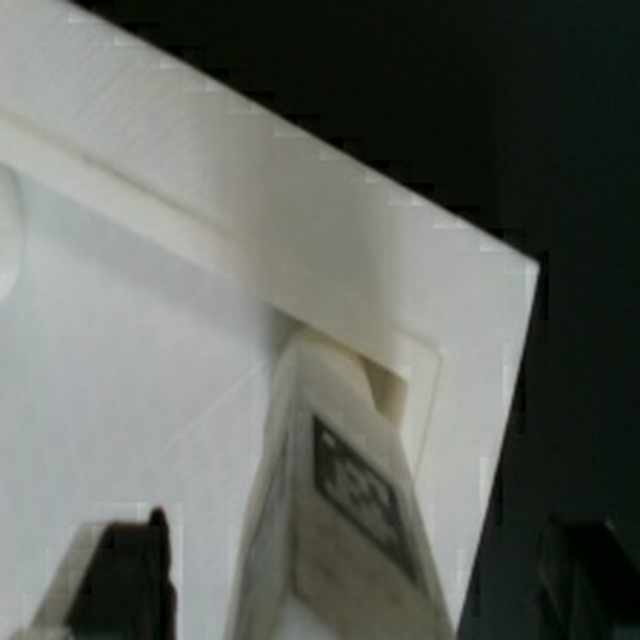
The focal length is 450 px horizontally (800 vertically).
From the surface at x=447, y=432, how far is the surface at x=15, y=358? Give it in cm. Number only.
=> 13.4
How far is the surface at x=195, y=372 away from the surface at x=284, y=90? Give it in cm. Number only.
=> 5.8
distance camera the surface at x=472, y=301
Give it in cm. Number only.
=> 11.9
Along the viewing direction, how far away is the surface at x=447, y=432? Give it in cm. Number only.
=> 12.3
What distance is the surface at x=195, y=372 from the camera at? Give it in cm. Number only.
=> 14.6
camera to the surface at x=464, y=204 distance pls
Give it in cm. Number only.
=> 14.2
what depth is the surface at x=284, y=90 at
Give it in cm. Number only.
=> 13.7
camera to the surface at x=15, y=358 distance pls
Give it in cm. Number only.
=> 14.5
